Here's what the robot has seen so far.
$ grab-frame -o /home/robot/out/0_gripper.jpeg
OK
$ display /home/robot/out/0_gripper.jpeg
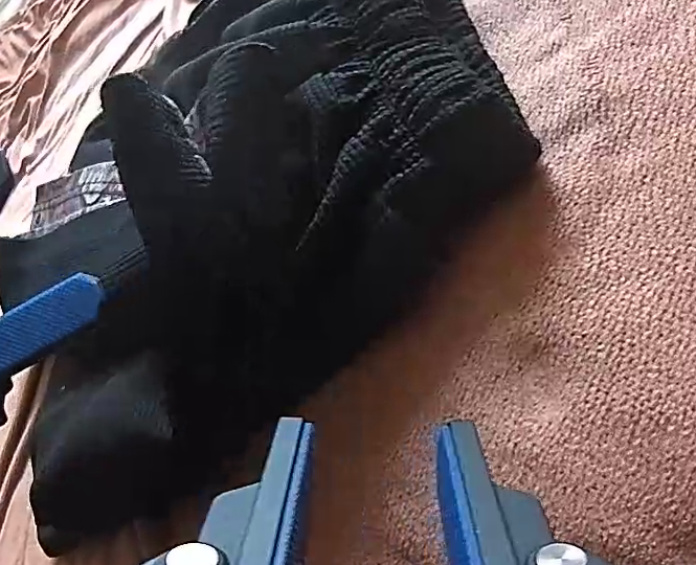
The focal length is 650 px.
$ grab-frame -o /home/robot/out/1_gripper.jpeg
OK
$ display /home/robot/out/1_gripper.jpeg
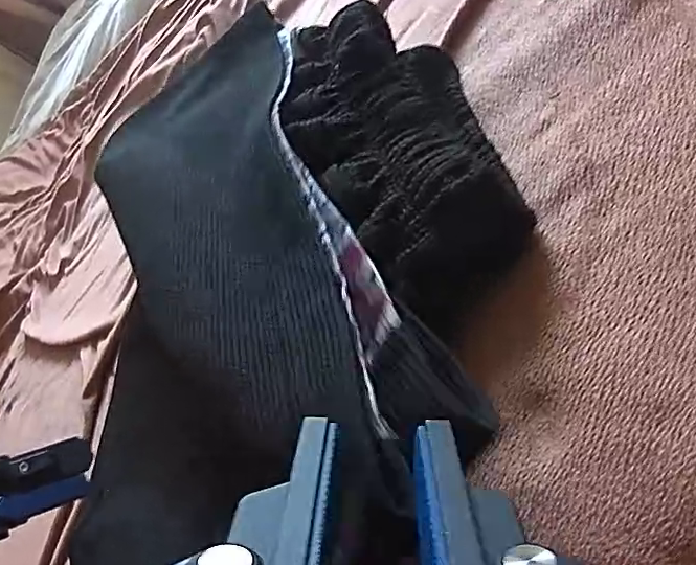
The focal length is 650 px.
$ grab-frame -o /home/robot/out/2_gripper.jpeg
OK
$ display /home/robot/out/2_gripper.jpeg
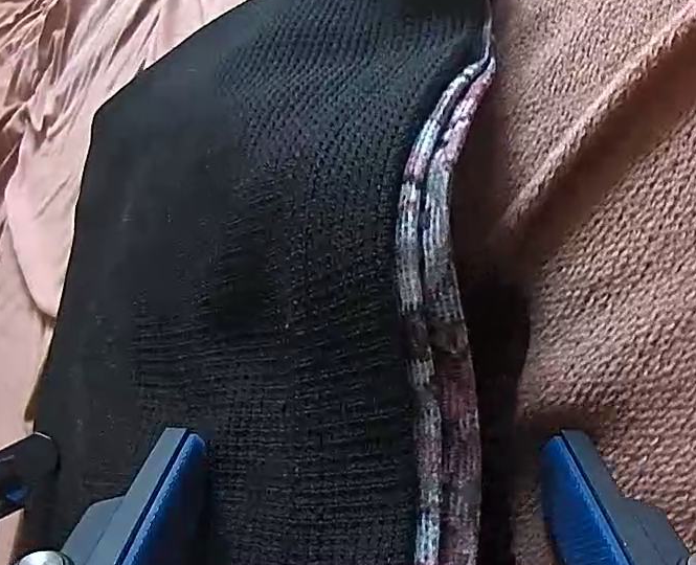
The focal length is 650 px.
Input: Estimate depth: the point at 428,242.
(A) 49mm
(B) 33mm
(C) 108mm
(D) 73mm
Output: (C) 108mm
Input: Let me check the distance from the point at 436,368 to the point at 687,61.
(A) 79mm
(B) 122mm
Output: (A) 79mm
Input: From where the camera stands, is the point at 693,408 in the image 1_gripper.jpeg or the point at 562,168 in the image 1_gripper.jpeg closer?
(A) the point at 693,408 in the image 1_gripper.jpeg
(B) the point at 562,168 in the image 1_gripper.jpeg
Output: (A) the point at 693,408 in the image 1_gripper.jpeg
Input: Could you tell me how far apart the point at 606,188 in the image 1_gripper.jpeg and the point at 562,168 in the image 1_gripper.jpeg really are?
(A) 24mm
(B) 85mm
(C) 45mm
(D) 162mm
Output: (A) 24mm
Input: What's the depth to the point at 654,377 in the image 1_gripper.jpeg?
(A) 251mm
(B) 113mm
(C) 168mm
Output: (C) 168mm
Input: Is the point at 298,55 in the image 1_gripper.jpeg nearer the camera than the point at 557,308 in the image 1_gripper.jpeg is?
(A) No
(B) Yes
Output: (A) No
